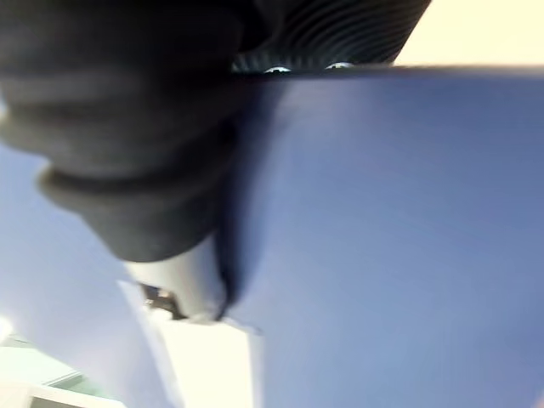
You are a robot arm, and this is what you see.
camera-nearest of the spot at pixel 155,303 and the spot at pixel 518,278: the spot at pixel 518,278
the spot at pixel 247,162 distance from viewpoint: 6.9 centimetres
the spot at pixel 460,302 z distance from camera: 7.8 centimetres
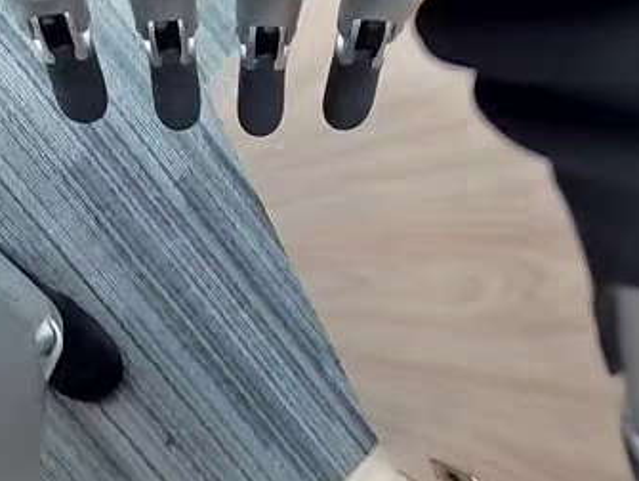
camera-nearest of the spot at pixel 252,241 and the spot at pixel 428,399: the spot at pixel 428,399
the spot at pixel 565,413 distance from viewpoint: 34.8 centimetres
the spot at pixel 96,432 z distance from camera: 52.7 centimetres
